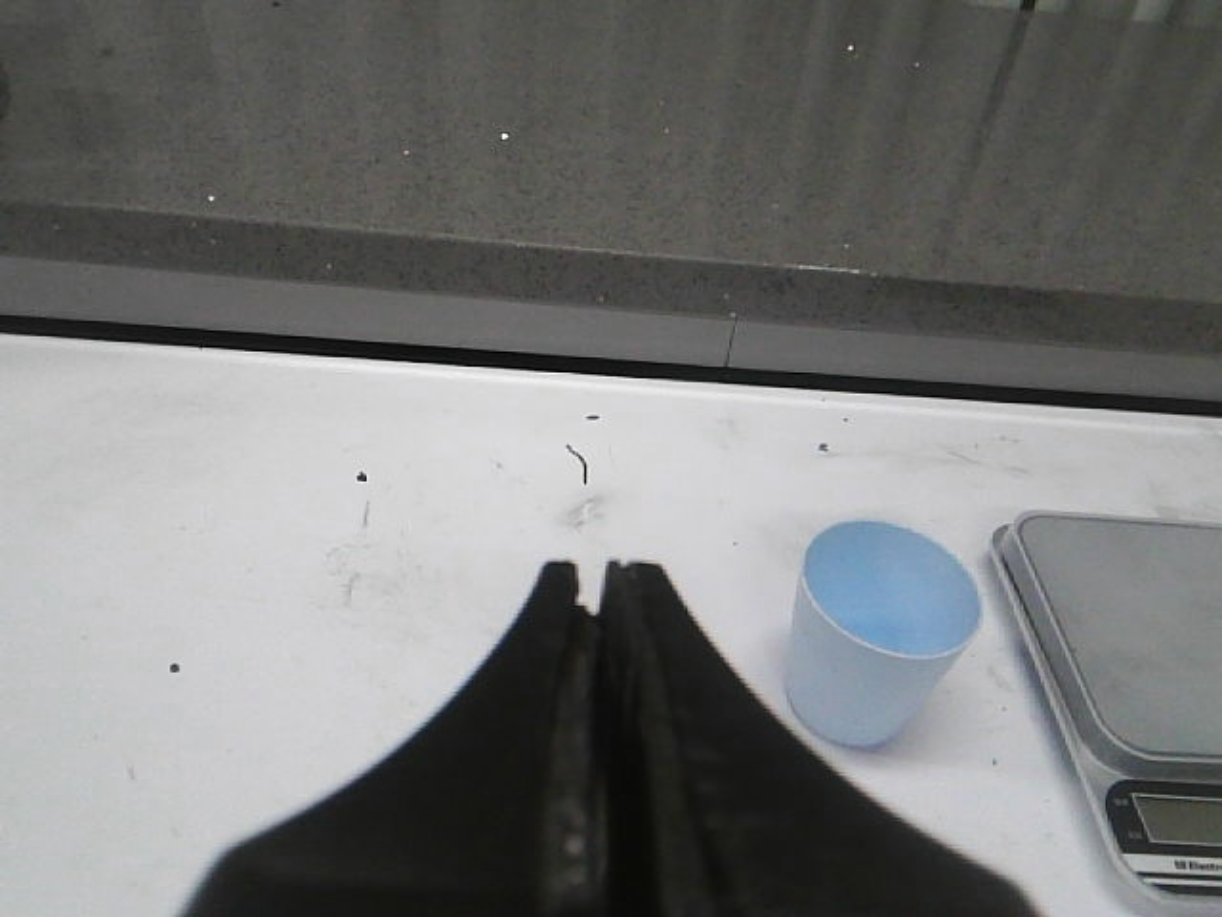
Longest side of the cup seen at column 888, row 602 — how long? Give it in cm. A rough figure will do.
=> 10 cm
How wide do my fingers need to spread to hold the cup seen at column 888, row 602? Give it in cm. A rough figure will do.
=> 7 cm
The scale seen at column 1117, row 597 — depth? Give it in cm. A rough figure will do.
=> 46 cm
